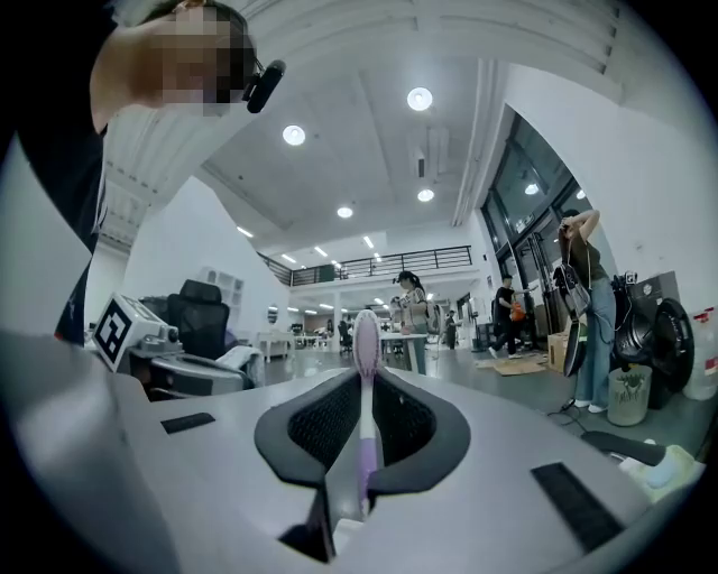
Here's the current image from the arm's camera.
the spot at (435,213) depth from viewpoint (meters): 6.109
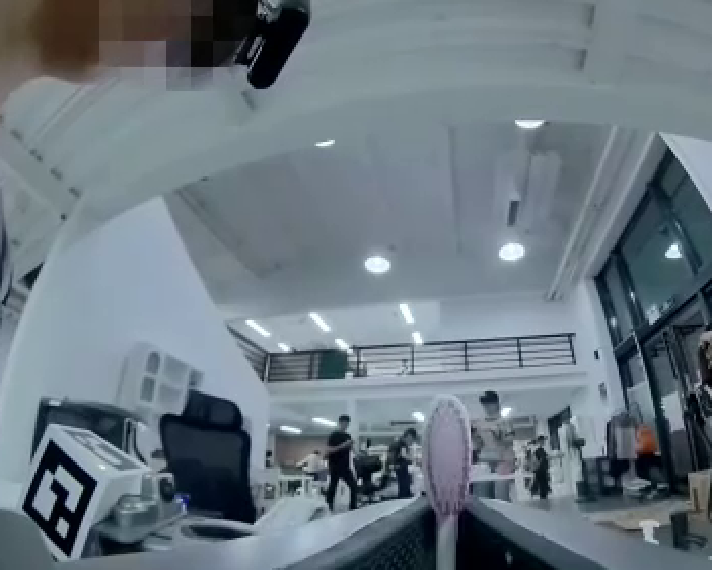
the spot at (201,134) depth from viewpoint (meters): 1.783
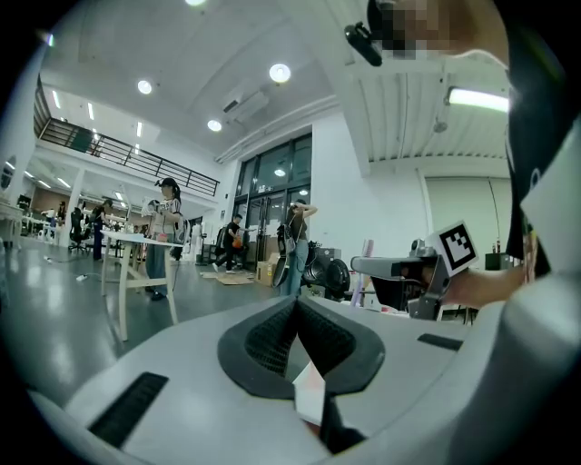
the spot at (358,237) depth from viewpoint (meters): 2.499
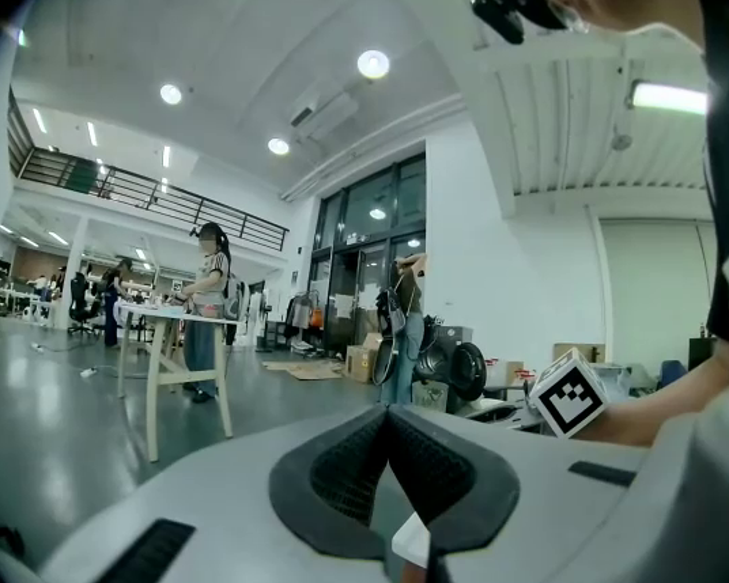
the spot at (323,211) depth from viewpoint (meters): 5.890
